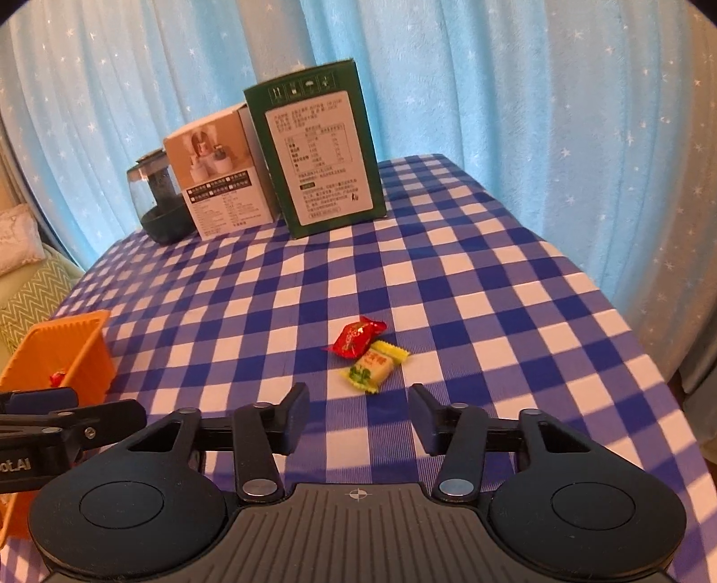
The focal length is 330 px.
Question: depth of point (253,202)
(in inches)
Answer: 18.2 in

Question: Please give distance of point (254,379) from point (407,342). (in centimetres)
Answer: 12.6 cm

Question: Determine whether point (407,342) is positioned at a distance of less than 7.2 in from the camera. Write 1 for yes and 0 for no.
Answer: 0

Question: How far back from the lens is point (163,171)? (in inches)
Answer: 18.8 in

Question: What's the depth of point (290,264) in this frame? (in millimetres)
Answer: 370 mm

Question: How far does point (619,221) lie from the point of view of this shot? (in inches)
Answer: 23.4 in

